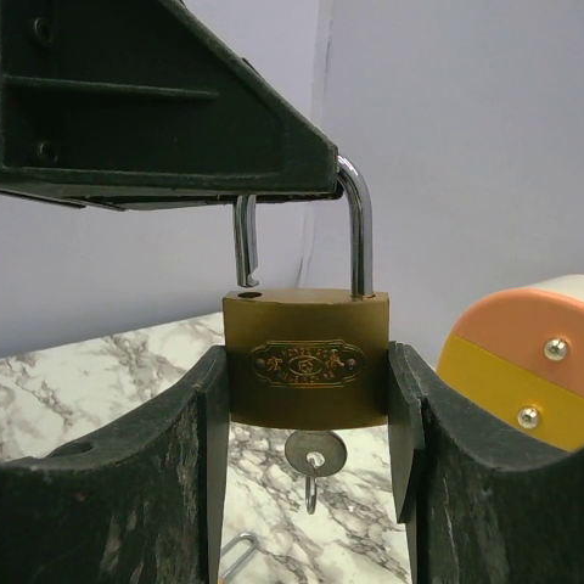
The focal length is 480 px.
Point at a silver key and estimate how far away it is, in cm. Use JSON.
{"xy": [315, 455], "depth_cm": 15.0}
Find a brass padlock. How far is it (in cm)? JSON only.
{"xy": [307, 349], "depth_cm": 13.1}
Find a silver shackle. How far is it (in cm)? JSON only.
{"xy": [351, 179], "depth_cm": 13.3}
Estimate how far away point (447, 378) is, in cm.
52.4
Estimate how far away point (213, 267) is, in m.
0.866
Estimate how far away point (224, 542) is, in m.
0.430
